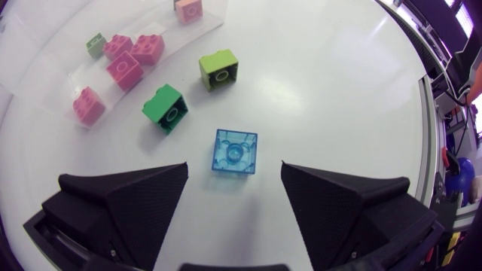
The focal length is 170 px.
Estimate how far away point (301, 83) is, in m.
0.180
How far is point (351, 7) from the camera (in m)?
0.295
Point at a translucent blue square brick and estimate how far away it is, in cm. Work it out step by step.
Location: (235, 145)
Endpoints: (215, 149), (255, 154)
Span in pixels = √((255 - 215)² + (154 - 149)²) = 40 px
True span ≈ 3.1 cm
Distance = focal length · true span / span in pixels = 170 · 3.1 / 40 = 13.2 cm
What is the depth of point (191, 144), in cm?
14.8
